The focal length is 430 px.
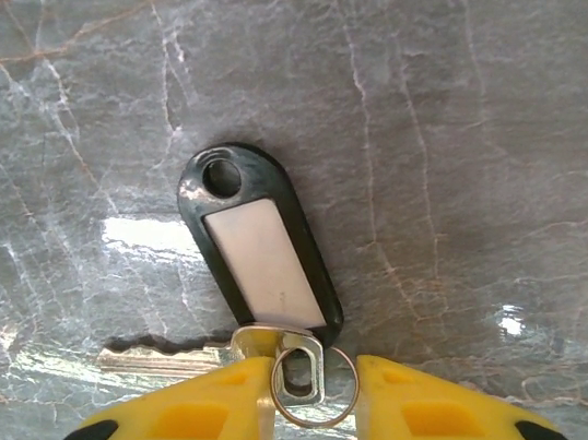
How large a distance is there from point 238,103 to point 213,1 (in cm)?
1.7

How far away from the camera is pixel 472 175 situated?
0.074m

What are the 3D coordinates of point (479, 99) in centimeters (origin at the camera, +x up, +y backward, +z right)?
(2.0, -6.9, 3.1)

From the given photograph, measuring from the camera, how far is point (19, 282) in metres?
0.098

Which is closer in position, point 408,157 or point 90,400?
point 408,157

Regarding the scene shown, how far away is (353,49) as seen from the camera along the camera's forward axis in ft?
0.229

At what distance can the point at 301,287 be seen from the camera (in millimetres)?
86

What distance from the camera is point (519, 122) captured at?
7.0 cm

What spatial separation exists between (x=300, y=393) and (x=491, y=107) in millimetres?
70

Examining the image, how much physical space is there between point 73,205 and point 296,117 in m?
0.049

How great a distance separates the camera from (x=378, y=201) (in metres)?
0.078

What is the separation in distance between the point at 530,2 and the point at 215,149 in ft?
0.186

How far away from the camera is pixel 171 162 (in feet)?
0.268

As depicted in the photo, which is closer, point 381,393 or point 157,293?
point 381,393

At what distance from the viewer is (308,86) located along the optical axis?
7.3cm

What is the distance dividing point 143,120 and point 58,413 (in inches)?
3.20

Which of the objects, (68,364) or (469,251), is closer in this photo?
(469,251)

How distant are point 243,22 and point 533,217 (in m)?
0.061

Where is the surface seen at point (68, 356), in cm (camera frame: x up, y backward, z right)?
(-3.2, -10.4, -5.3)

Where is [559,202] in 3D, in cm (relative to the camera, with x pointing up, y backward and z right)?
(0.3, -7.3, 4.7)

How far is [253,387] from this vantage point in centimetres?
7.5
